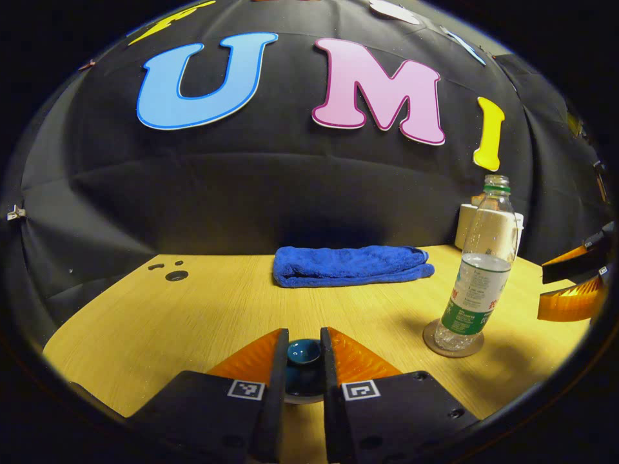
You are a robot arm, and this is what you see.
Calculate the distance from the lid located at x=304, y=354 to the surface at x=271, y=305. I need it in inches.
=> 8.2 in
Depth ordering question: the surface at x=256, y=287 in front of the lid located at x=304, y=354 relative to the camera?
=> no
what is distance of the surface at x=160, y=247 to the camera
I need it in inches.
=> 17.1 in
